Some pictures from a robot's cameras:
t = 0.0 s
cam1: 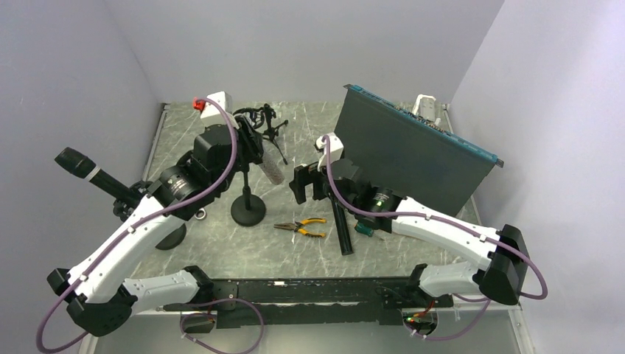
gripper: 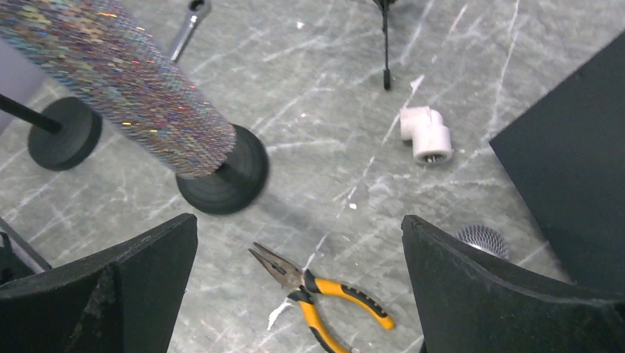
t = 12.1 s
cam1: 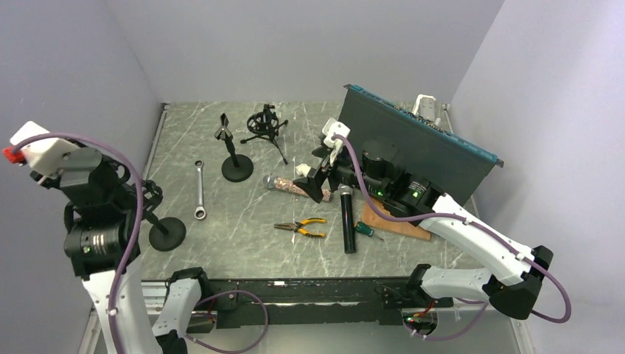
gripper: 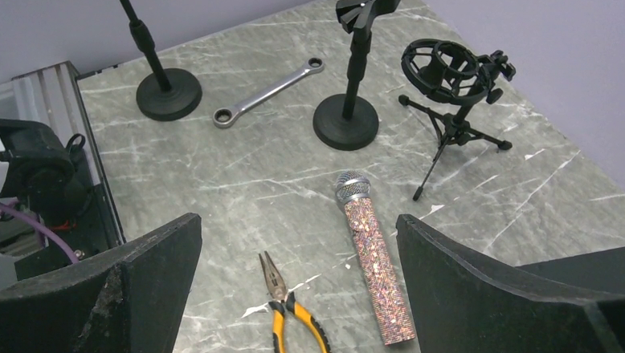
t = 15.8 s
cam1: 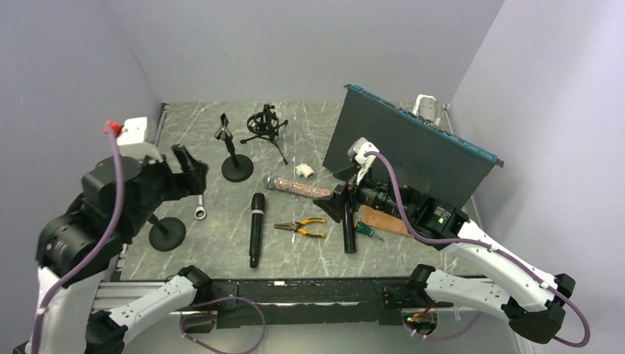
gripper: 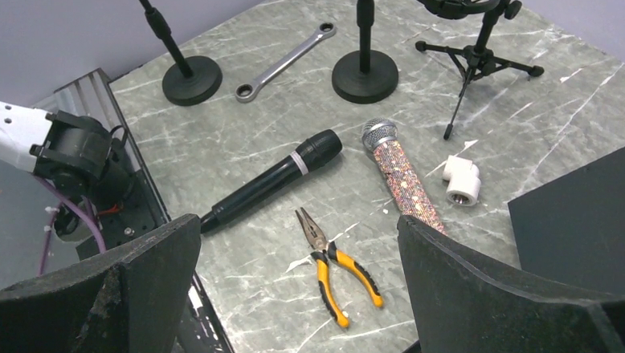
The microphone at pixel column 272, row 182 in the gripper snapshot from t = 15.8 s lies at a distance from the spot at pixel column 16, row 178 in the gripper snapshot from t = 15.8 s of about 45.3 cm.
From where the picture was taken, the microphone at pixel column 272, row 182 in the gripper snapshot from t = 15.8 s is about 48.5 cm away.
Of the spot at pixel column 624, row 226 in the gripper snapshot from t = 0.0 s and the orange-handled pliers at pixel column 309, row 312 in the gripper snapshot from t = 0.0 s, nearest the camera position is the spot at pixel column 624, row 226 in the gripper snapshot from t = 0.0 s.
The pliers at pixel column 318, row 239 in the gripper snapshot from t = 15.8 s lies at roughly 45.4 cm from the camera.
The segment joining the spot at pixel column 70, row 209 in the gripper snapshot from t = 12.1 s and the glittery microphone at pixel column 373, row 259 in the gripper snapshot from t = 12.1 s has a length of 40.7 cm.
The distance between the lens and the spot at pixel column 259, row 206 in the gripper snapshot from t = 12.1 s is 51.4 cm.
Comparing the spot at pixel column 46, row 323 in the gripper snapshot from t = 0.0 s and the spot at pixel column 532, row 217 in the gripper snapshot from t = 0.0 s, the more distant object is the spot at pixel column 532, row 217 in the gripper snapshot from t = 0.0 s.
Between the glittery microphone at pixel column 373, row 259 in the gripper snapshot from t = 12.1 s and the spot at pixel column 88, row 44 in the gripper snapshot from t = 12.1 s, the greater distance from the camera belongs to the spot at pixel column 88, row 44 in the gripper snapshot from t = 12.1 s.
